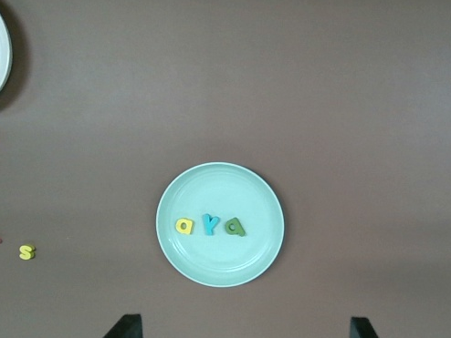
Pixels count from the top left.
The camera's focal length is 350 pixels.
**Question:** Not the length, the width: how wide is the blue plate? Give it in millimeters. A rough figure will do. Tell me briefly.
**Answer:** Around 197 millimeters across.

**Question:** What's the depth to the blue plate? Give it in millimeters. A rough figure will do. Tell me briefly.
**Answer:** The camera is 571 millimeters from the blue plate.

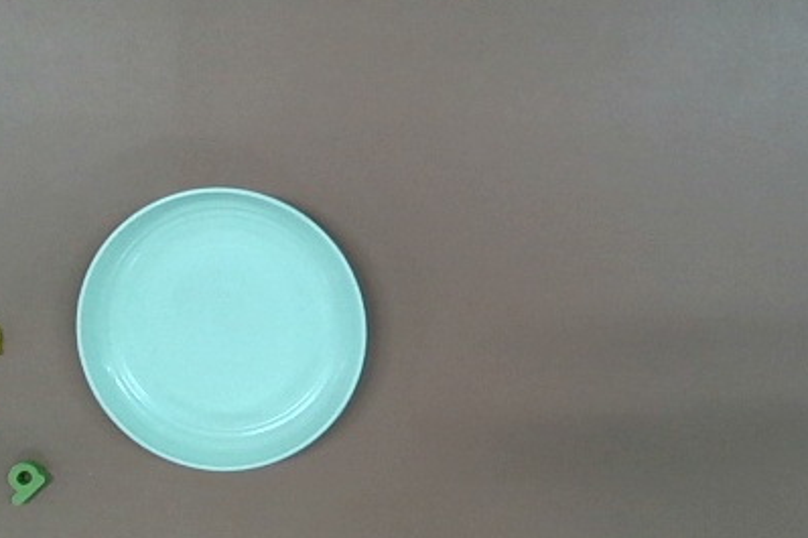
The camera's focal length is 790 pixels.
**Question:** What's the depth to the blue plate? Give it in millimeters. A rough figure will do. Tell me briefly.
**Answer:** The camera is 554 millimeters from the blue plate.

